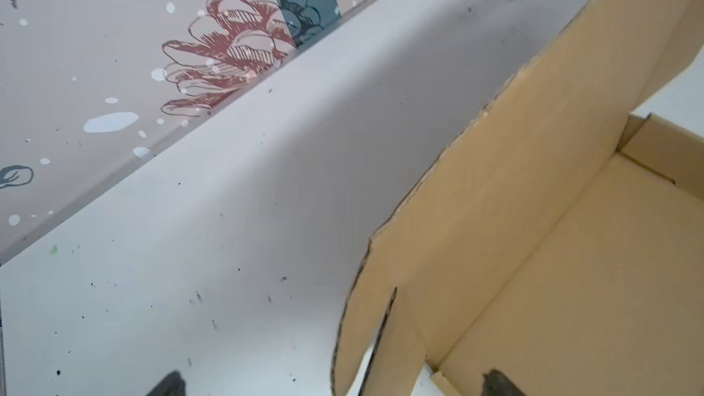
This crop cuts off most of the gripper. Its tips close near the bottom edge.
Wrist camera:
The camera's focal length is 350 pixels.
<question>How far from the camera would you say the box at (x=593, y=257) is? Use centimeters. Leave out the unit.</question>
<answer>30.7</answer>
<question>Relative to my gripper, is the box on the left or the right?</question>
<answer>right</answer>
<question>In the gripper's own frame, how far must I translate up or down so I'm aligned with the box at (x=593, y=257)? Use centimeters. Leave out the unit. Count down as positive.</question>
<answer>10.1</answer>
